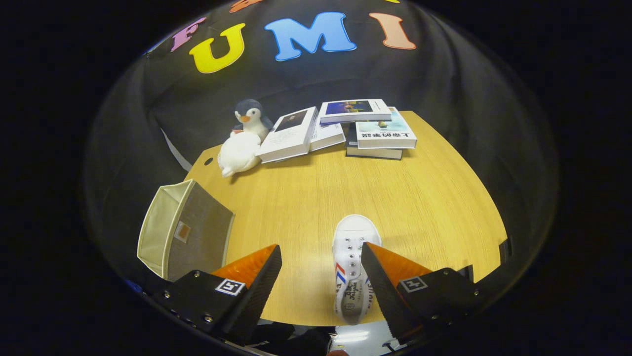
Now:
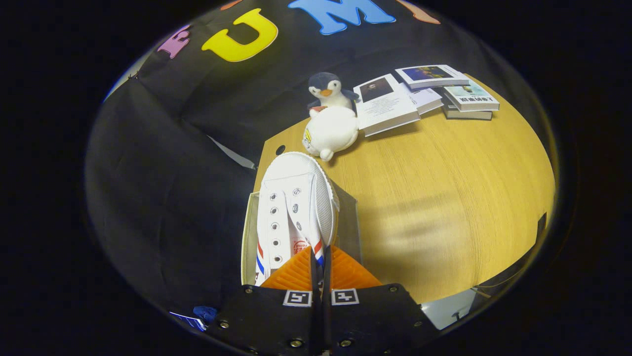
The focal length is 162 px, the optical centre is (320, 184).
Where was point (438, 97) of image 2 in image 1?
[340, 132]
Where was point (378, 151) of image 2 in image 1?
[268, 177]
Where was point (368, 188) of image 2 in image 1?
[245, 207]
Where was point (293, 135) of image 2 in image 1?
hidden
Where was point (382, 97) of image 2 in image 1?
[289, 128]
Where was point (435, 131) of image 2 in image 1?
[326, 166]
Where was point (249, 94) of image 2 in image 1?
[203, 105]
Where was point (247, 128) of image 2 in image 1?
[193, 134]
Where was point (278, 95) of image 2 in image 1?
[224, 111]
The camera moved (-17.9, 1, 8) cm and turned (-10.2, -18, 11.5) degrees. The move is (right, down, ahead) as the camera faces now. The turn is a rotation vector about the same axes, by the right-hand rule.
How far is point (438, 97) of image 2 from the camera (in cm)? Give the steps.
Same point in image 1: (340, 132)
Lens distortion: too large to triangulate
Depth by eye ≈ 29.6 cm
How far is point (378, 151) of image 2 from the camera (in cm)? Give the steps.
Same point in image 1: (268, 177)
Lens distortion: too large to triangulate
Depth by eye ≈ 41.9 cm
